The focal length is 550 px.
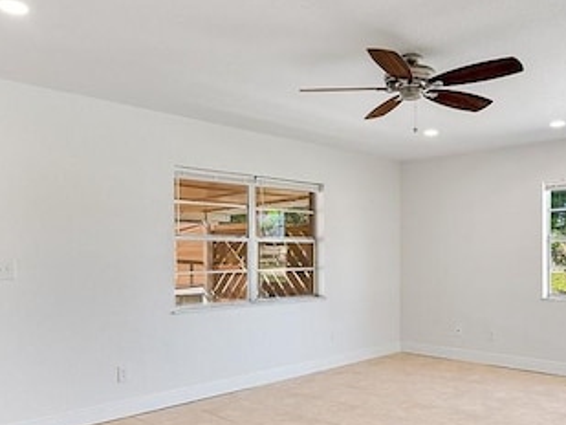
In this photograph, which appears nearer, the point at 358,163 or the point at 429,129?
the point at 429,129

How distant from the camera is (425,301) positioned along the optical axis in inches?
266

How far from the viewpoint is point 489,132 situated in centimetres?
534

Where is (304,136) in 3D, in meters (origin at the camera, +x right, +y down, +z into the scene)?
(0.25, -0.77, 5.71)

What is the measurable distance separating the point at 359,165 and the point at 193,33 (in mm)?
3797

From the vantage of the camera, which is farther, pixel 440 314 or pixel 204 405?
pixel 440 314

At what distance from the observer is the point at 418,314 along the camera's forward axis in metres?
6.84

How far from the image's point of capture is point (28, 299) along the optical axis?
4048 millimetres

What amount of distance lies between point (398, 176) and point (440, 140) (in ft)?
4.79

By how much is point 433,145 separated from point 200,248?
2.77 m

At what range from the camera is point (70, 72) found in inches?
152

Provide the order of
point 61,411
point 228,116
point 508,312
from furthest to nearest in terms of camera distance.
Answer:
point 508,312, point 228,116, point 61,411

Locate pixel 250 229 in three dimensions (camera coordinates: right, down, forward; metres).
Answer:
(-0.31, 0.18, 5.54)

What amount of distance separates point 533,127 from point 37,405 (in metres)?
4.81

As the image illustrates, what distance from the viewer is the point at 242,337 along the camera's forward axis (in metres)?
5.29

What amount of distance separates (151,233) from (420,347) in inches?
151

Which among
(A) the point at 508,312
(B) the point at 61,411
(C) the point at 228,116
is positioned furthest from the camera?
(A) the point at 508,312

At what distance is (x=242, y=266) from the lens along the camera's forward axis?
5522 mm

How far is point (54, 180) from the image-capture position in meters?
4.24

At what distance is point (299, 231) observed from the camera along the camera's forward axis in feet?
20.2

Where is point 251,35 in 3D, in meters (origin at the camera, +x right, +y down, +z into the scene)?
(-0.16, -0.97, 3.14)

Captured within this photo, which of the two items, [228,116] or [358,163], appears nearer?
[228,116]

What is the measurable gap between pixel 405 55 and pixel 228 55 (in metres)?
1.07
